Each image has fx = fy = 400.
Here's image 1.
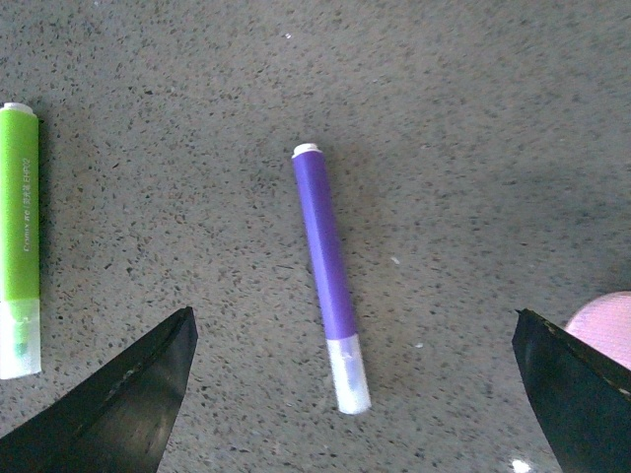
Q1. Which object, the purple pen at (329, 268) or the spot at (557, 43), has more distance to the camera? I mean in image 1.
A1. spot at (557, 43)

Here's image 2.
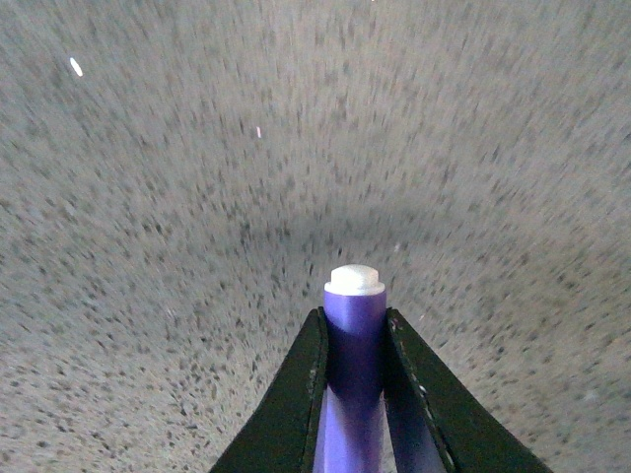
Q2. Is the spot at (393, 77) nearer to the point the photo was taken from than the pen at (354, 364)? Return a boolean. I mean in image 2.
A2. false

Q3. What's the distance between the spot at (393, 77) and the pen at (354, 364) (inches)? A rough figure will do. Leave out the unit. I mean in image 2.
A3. 4

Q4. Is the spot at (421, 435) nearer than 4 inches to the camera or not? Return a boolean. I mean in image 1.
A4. false

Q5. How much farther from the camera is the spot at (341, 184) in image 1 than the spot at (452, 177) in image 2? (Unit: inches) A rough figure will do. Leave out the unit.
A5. 3

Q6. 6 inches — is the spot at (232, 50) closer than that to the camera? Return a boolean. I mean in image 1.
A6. false

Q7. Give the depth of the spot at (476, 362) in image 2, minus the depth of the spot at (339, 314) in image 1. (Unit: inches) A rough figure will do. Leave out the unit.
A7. -2

